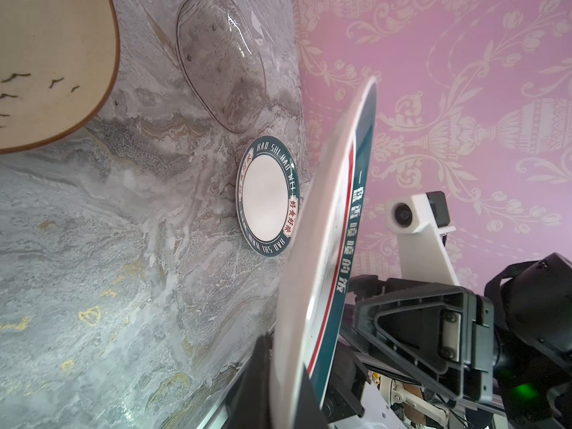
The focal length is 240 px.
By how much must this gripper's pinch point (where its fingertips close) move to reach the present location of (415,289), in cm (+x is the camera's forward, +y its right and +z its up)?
(7.7, 9.4, 0.0)

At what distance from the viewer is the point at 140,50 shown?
218mm

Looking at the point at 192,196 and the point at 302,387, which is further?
the point at 192,196

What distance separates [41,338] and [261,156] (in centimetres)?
30.1

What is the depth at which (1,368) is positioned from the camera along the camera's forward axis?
149 millimetres

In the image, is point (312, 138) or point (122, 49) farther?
point (312, 138)

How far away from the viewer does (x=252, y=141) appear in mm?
369

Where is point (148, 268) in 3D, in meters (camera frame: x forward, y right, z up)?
(0.231, -0.135, -0.049)

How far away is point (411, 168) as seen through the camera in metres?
0.515

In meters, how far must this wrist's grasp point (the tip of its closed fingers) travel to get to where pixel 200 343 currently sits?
0.238

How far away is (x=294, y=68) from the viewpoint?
0.477 meters

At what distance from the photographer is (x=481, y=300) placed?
0.546 ft

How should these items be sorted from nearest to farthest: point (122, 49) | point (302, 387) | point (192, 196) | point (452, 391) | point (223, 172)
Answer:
1. point (302, 387)
2. point (452, 391)
3. point (122, 49)
4. point (192, 196)
5. point (223, 172)

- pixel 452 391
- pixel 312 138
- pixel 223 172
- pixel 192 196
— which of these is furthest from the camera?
pixel 312 138

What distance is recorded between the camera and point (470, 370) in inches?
6.14

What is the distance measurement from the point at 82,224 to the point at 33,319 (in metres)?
0.066

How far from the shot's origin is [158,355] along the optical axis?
243mm

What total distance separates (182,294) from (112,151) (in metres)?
0.153

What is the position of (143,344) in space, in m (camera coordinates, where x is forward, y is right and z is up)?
(0.229, -0.138, -0.117)

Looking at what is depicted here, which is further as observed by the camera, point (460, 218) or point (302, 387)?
point (460, 218)

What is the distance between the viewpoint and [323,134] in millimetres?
579

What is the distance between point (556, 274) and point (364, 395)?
0.864 feet

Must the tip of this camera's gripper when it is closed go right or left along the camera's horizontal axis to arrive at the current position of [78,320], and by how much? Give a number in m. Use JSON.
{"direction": "left", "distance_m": 0.159}

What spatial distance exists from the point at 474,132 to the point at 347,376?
17.68 inches

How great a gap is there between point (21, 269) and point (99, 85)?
0.425ft

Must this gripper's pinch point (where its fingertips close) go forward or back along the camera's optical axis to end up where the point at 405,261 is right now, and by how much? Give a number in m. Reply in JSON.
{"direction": "forward", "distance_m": 0.126}

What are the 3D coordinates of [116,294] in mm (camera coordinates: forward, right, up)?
(207, -149, -65)
